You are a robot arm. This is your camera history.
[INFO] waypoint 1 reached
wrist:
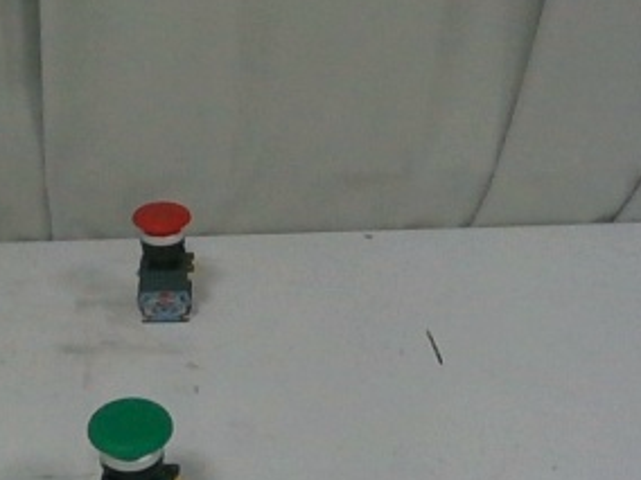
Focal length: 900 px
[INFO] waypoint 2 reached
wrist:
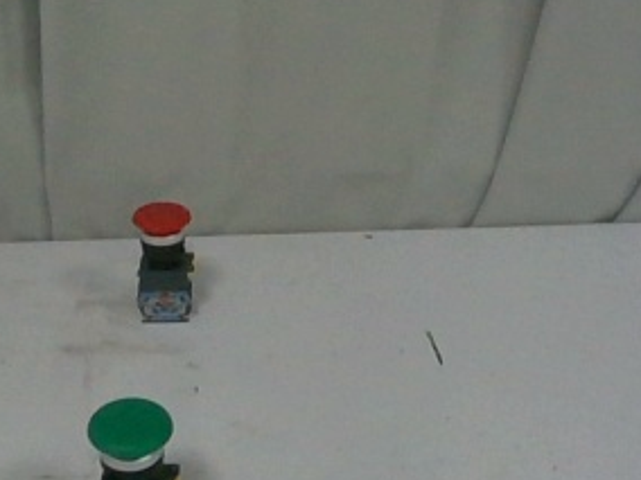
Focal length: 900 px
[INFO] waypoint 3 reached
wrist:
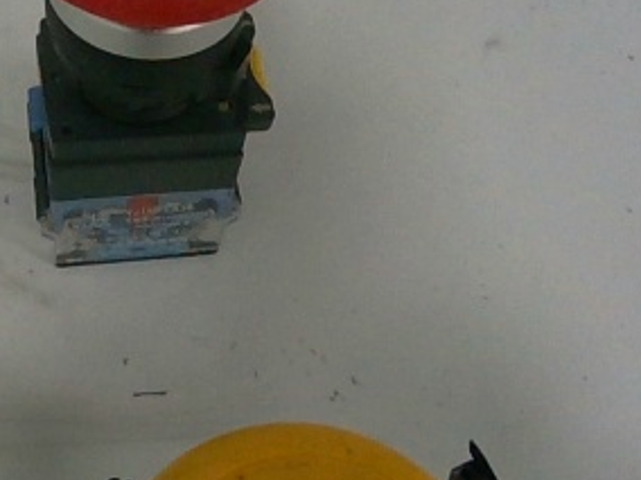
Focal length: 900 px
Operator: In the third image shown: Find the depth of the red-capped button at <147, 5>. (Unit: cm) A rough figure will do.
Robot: 11 centimetres from the camera.
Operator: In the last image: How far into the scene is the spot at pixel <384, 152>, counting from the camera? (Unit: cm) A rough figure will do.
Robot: 20 centimetres.
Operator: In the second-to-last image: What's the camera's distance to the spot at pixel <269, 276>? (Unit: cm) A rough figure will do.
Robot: 66 centimetres from the camera.
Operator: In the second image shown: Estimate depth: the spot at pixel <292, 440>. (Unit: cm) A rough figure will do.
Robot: Around 50 centimetres.
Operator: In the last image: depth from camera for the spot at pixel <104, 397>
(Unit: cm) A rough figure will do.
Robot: 16 centimetres from the camera.
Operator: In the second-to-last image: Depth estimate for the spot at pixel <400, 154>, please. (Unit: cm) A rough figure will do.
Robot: About 68 centimetres from the camera.
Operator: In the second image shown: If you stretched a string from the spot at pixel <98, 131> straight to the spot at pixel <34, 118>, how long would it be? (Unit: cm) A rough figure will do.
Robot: It comes to 5 centimetres.
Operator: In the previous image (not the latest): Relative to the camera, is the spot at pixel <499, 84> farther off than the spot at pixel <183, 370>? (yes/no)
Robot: yes
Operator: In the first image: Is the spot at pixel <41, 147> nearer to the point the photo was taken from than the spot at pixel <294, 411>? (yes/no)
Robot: no
